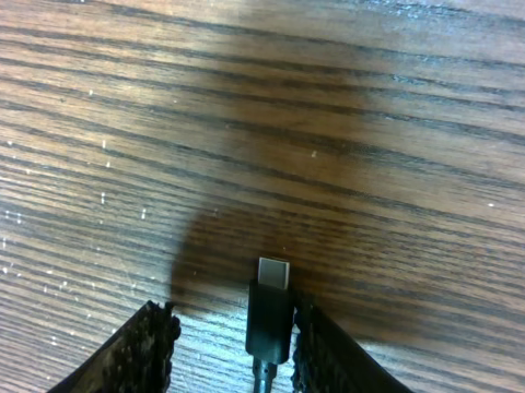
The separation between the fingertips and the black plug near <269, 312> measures 10 mm.
